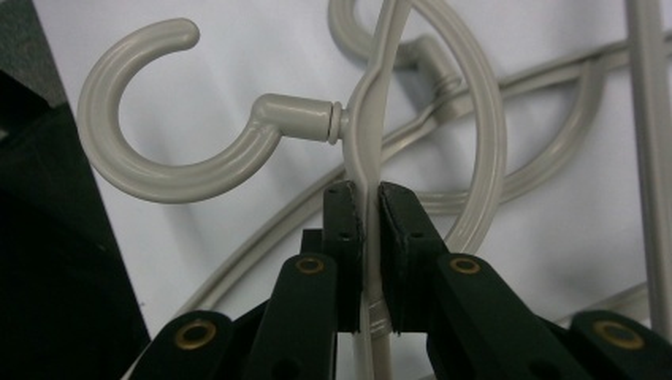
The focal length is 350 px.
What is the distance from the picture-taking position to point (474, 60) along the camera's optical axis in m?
0.102

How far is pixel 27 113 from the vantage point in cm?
35.4

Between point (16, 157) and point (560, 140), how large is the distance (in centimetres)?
38.0

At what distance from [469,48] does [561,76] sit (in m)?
0.069

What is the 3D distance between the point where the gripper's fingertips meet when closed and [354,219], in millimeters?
32

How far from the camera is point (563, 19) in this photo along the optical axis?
0.157 metres

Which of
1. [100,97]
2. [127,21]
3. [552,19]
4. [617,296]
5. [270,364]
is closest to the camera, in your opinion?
[270,364]

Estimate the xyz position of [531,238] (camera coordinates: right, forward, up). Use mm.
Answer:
(82, 144, -20)

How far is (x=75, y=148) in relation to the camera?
0.275m

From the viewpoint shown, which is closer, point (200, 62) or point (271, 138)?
point (271, 138)

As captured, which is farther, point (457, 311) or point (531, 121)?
point (531, 121)

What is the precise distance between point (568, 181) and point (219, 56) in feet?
0.562

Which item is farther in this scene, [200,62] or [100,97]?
[200,62]

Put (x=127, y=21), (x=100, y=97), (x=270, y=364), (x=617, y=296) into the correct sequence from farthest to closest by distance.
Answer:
(x=127, y=21) → (x=617, y=296) → (x=100, y=97) → (x=270, y=364)

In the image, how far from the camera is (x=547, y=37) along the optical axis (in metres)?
0.156

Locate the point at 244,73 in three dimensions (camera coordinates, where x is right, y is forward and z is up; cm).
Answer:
(-4.4, 16.9, 5.7)

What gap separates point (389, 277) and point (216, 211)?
0.104 metres

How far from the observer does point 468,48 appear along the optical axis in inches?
4.09

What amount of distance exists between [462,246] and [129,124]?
164 millimetres

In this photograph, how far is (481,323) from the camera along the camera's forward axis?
0.174 ft

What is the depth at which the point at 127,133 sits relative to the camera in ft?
0.557

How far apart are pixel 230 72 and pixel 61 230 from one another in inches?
8.16

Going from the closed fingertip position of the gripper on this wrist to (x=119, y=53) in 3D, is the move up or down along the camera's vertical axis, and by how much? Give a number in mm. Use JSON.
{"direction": "up", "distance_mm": 42}

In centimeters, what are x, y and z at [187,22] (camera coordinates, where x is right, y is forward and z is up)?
(-4.1, 9.5, 4.6)

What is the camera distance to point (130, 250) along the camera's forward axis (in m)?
0.160

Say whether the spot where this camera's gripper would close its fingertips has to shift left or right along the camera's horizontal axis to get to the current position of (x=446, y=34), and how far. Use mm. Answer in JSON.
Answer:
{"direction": "right", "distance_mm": 27}

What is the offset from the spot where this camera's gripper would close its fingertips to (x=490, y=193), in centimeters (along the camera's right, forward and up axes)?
(3.4, -1.7, 0.5)
